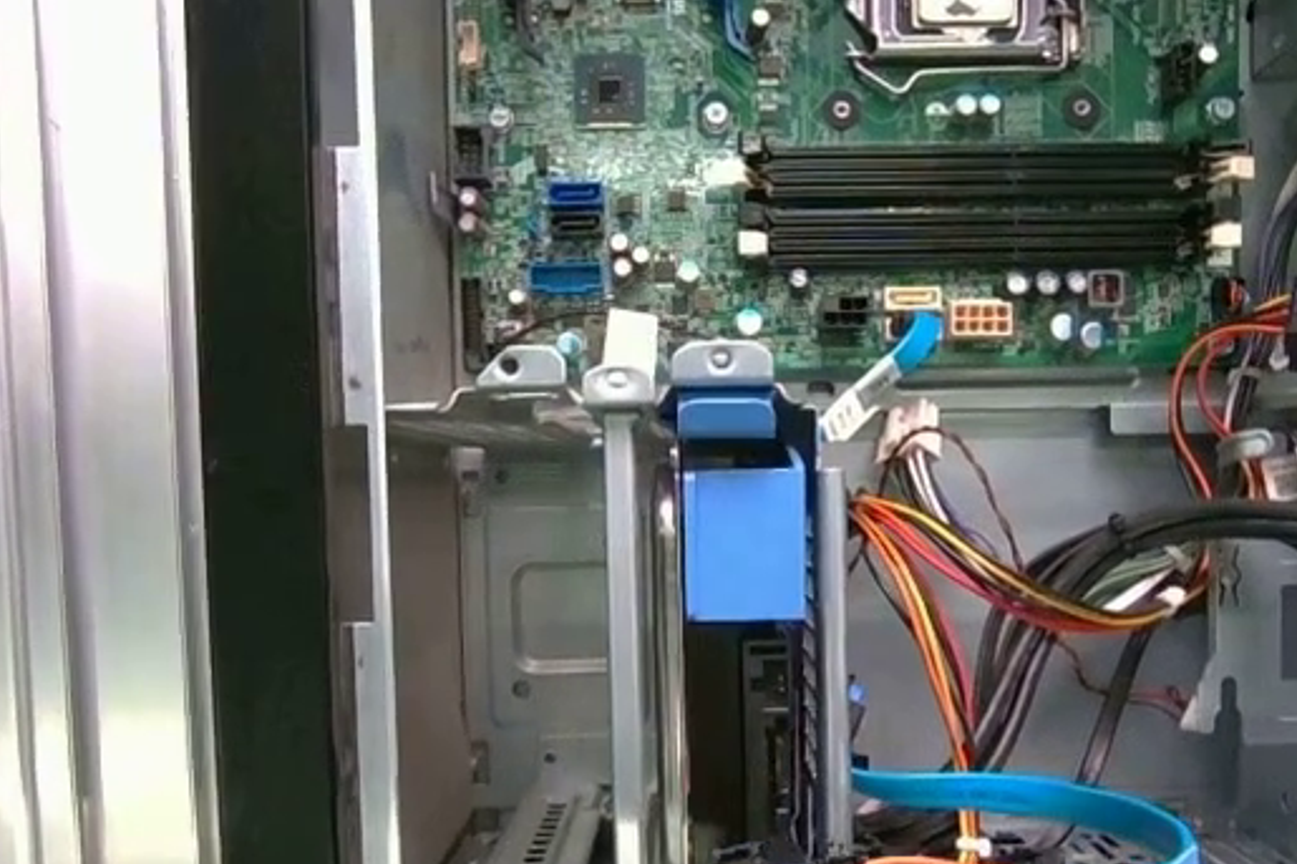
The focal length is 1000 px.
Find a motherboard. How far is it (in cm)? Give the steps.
Pixel: (794, 129)
Opposite edges: (454, 142), (1235, 142)
Size in the image = 1235 - 454 = 781 px
Actual size: about 24.3 cm
Distance from the camera = focal length * actual size / size in the image = 1000 * 24.3 / 781 = 31.1 cm
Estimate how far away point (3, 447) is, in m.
0.329
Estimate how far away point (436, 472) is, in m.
0.294
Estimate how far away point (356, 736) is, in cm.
16.3
